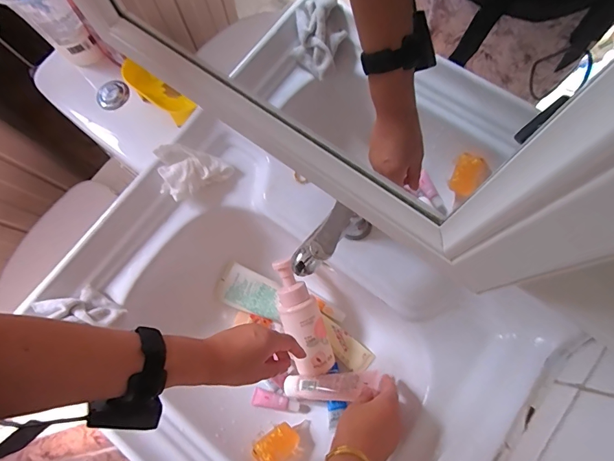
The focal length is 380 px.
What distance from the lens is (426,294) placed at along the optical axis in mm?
508

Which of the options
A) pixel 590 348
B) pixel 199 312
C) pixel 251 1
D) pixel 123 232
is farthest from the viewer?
pixel 251 1

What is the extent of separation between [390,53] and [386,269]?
0.272 meters

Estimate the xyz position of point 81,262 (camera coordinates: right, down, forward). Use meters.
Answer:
(-0.326, 0.046, 0.556)

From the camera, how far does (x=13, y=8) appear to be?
1.851ft

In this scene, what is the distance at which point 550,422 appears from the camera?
0.417 metres

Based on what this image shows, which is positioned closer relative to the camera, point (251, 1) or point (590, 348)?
point (590, 348)

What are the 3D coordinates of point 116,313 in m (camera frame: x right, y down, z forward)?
(-0.273, 0.119, 0.552)

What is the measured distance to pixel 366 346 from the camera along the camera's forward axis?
2.034 ft

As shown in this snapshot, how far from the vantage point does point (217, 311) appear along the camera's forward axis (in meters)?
0.649

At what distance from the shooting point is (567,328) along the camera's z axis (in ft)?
1.532

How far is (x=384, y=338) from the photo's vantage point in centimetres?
61.1

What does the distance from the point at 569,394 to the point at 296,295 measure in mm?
355

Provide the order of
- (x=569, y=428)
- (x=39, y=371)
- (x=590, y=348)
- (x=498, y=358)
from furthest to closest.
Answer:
1. (x=498, y=358)
2. (x=590, y=348)
3. (x=569, y=428)
4. (x=39, y=371)

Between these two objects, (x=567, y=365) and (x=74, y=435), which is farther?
(x=74, y=435)

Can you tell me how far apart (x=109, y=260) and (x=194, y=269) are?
125 millimetres

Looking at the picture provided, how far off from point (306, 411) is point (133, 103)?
650mm

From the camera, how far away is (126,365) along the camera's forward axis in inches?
14.10

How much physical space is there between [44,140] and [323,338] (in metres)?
1.528

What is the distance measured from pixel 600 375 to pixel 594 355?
3.5cm

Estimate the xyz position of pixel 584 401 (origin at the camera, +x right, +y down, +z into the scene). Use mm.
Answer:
(285, 176, 394)

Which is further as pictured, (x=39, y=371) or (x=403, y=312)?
(x=403, y=312)

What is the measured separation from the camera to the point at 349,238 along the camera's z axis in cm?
55.3
